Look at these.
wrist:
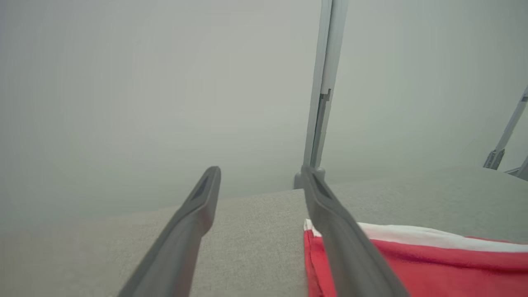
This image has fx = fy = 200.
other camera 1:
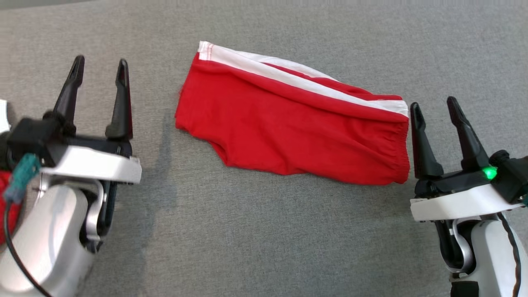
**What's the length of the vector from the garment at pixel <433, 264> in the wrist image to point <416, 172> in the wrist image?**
807 millimeters

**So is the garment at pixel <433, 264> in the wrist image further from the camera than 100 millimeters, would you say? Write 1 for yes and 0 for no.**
1

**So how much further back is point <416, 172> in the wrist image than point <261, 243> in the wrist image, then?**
598 millimeters

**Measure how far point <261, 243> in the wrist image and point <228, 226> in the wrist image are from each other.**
58 millimeters

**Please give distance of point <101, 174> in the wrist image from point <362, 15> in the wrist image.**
793 millimeters

